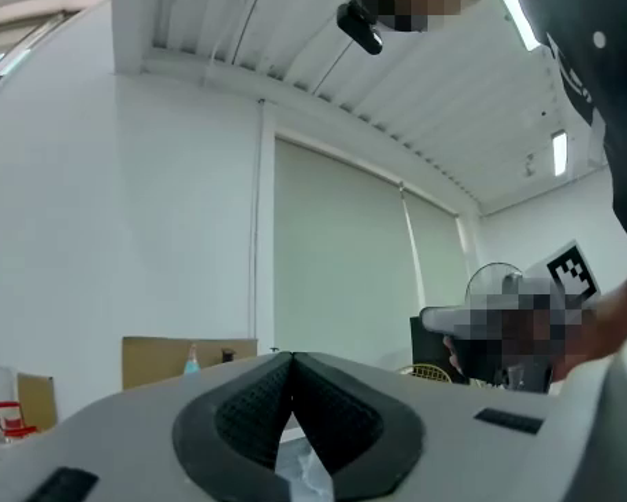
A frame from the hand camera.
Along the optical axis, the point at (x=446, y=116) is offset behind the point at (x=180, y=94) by 76.7 cm.
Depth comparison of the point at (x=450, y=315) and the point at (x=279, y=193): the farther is the point at (x=279, y=193).
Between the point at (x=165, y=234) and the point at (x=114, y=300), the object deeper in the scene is the point at (x=165, y=234).
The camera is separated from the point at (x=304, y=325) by 137.5 cm.
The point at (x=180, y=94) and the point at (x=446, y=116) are 252.4 cm apart.
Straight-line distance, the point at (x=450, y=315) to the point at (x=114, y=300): 113.5 cm.
